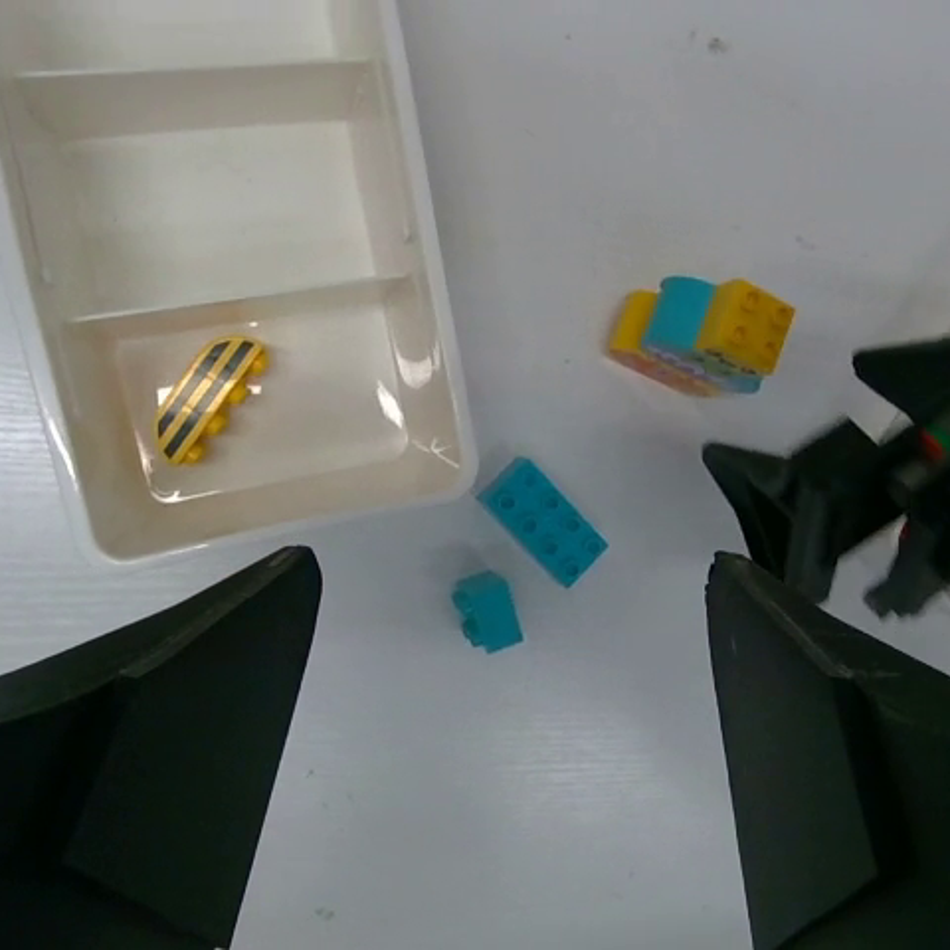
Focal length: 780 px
Input: Using the usual image convention with the origin at the top-left corner, which has a greater row index: the yellow brick @ <749, 321> or the chunky cyan studded plastic brick @ <523, 499>?
Output: the chunky cyan studded plastic brick
Input: Would a gripper moving from the yellow brick @ <749, 321> to the chunky cyan studded plastic brick @ <523, 499> need to go rightward in the frame?
Output: no
Input: With only rightward moves allowed in the camera's view, which of the yellow brick @ <749, 321> or the chunky cyan studded plastic brick @ <523, 499> should be moved to close the gap between them?
Output: the chunky cyan studded plastic brick
